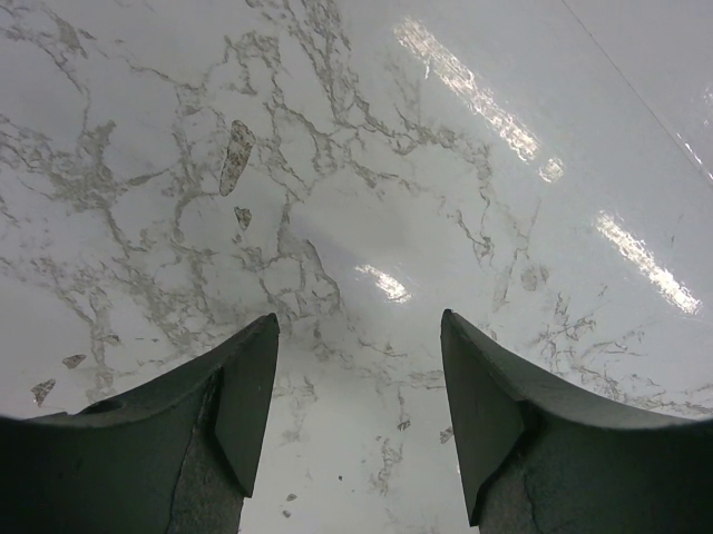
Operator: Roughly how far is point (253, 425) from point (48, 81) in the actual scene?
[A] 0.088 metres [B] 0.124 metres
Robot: B
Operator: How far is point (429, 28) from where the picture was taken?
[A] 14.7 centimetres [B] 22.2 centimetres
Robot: A
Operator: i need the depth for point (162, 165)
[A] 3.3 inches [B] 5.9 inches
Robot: B
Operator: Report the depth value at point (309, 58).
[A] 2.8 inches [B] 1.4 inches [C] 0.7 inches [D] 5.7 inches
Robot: D
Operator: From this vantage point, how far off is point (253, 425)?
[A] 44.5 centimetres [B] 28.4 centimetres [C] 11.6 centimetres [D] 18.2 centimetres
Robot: C
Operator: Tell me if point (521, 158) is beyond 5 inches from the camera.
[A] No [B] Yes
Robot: B
